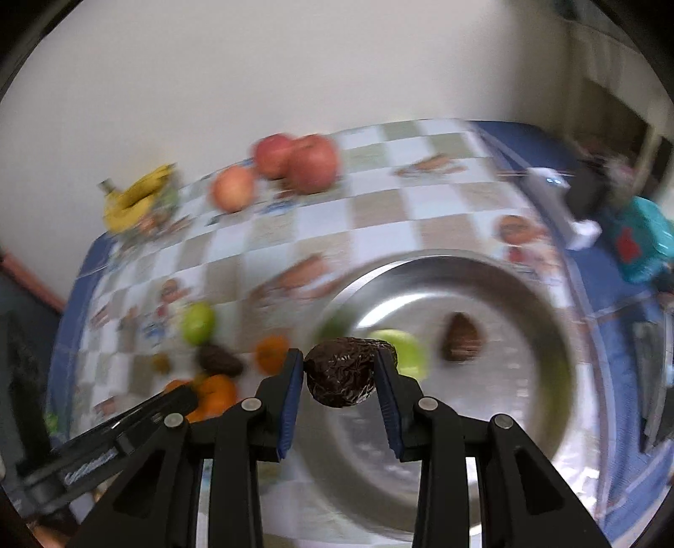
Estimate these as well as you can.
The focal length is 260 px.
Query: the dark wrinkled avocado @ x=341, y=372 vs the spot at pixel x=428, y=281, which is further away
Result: The spot at pixel x=428, y=281.
